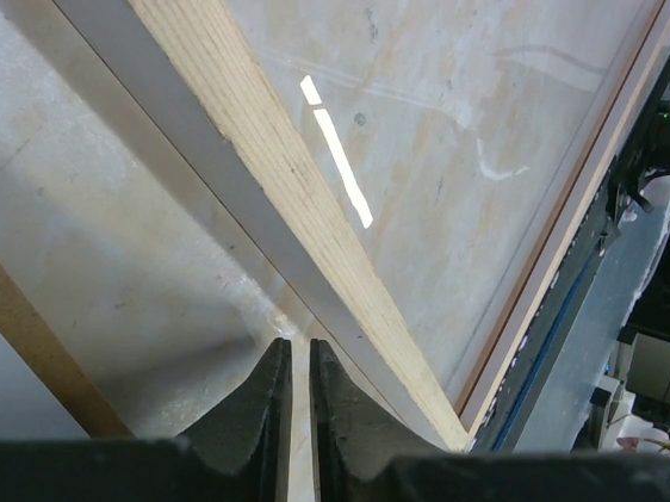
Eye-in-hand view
- How far left or right should I steer the arm to line up with the pane near <458, 84> (centimetres)? No need to be exact. Number only. Count left as positive.
= -6
- how far in front of the tool tip is the pane near <458, 84>, along the approach
Measure in centimetres. No need to be exact. Number only.
= 11
